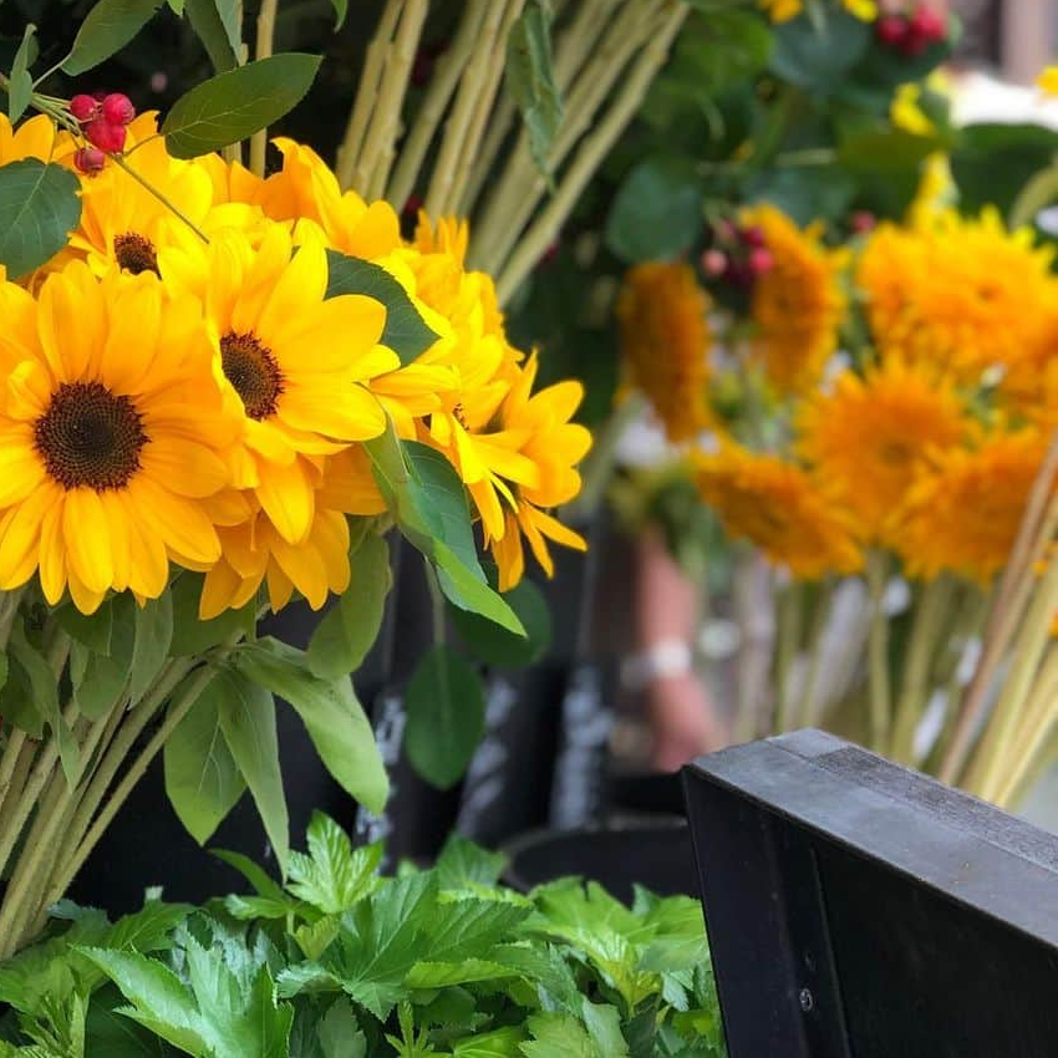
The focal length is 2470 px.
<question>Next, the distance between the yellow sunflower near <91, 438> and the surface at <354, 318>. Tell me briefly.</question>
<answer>Roughly 0.120m in a straight line.</answer>
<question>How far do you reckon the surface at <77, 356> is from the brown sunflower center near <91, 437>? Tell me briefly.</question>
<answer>It's about 0.034m.</answer>
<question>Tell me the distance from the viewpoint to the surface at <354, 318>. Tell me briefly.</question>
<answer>Approximately 1.020m.</answer>
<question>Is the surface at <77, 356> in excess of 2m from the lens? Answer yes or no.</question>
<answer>no</answer>
